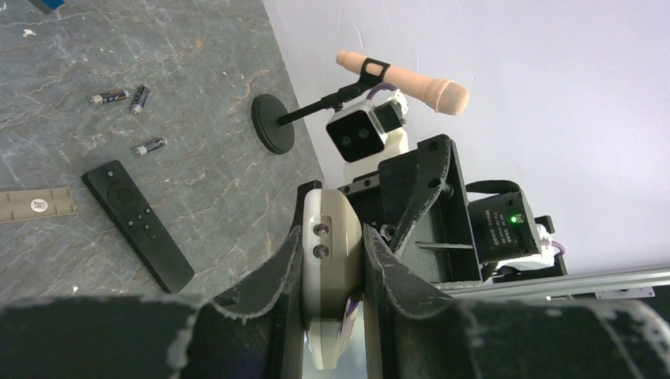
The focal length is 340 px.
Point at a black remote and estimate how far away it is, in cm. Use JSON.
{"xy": [137, 225], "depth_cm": 34.2}
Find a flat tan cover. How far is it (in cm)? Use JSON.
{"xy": [35, 205], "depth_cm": 27.6}
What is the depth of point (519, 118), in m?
0.709
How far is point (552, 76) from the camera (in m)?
0.671
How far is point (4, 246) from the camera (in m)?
0.254
